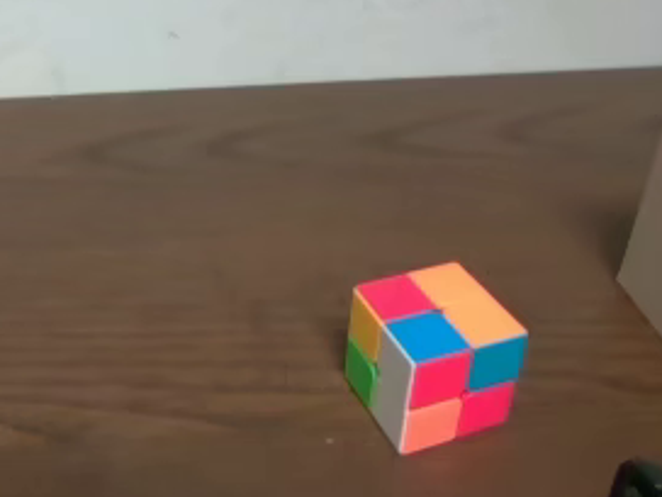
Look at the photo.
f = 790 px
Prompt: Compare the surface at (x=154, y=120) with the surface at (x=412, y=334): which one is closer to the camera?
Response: the surface at (x=412, y=334)

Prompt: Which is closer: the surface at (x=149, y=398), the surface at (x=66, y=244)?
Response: the surface at (x=149, y=398)

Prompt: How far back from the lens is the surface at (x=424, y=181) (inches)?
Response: 19.8 in

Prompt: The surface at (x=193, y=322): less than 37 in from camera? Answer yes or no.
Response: yes

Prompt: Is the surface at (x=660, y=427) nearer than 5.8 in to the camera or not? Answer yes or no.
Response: no

